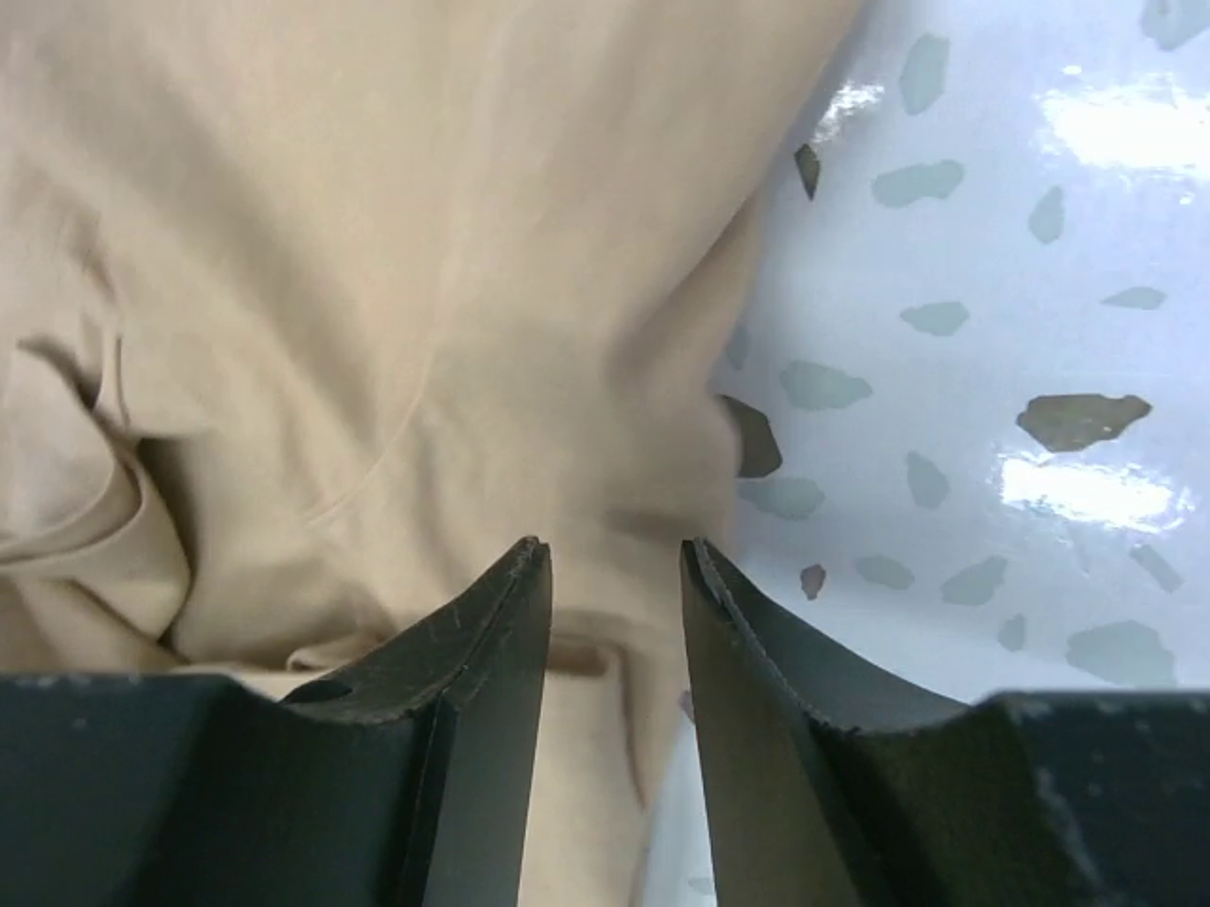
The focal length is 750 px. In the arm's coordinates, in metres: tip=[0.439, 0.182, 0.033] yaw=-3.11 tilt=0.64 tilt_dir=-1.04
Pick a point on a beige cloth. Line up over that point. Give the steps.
Beige cloth: at (375, 278)
Where the gripper would land: (641, 522)
Offset right in the image ≈ -0.065 m
Offset up in the image ≈ 0.051 m
Image right, in the arm's axes = (cos(yaw), sin(yaw)) = (cos(-3.11), sin(-3.11)) = (-1.000, -0.032)
Image up, in the arm's axes = (-sin(yaw), cos(yaw)) = (0.032, -1.000)
Move = offset right * image right + offset up * image up = -0.065 * (-1.000, -0.032) + 0.051 * (0.032, -1.000) = (0.067, -0.049) m
New position = tip + move = (0.439, 0.182) + (0.067, -0.049) = (0.506, 0.133) m
Distance to move = sqrt(0.067^2 + (-0.049)^2) = 0.083 m
Already lined up (within 0.02 m)? 0.083 >= 0.02, so no
